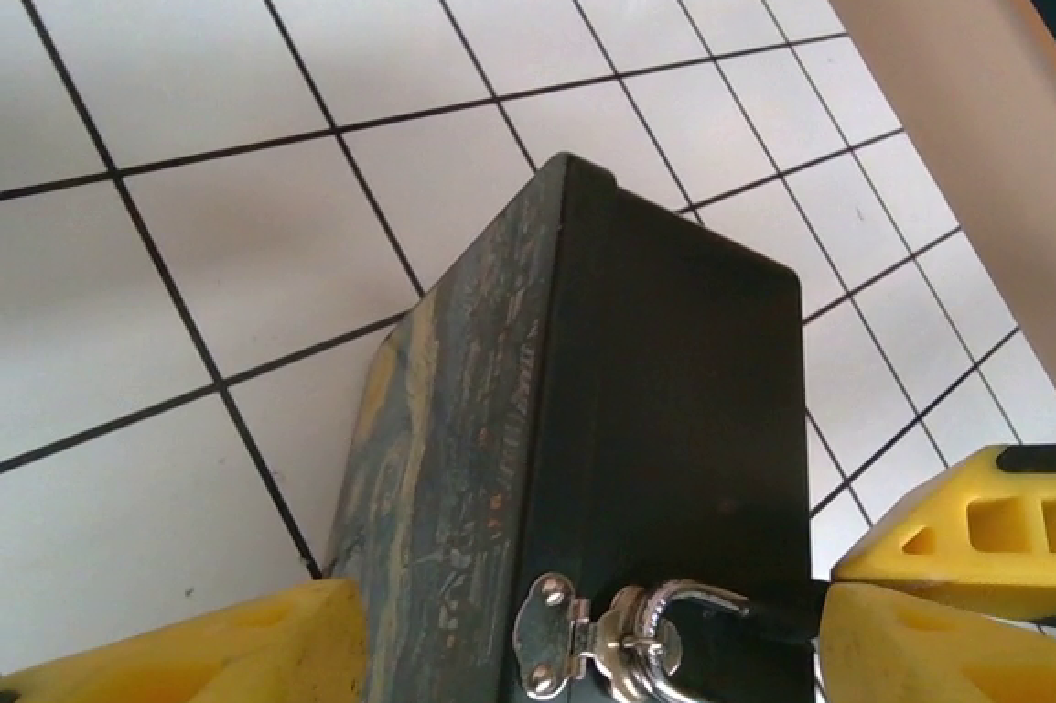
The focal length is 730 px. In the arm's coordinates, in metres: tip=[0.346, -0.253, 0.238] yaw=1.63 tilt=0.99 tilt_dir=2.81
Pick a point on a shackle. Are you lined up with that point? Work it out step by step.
Shackle: pixel (692, 645)
Spot straight below the gripper: (286, 657)
Gap right in the picture: about 0.055 m
Gap up in the picture: about 0.000 m
Picture right, in the arm's axes = (cos(yaw), sin(yaw)) = (cos(1.63), sin(1.63)) = (-0.059, 0.998)
Picture up, in the arm's axes = (-sin(yaw), cos(yaw)) = (-0.998, -0.059)
Move = gap right * picture right + gap up * picture up = 0.055 * (-0.059, 0.998) + 0.000 * (-0.998, -0.059) = (-0.003, 0.055) m
Goal = tip + move = (0.346, -0.253) + (-0.003, 0.055) = (0.343, -0.198) m
Length of the move = sqrt((-0.003)^2 + 0.055^2) = 0.055 m
Lined up (within 0.02 m)? 0.055 >= 0.02, so no
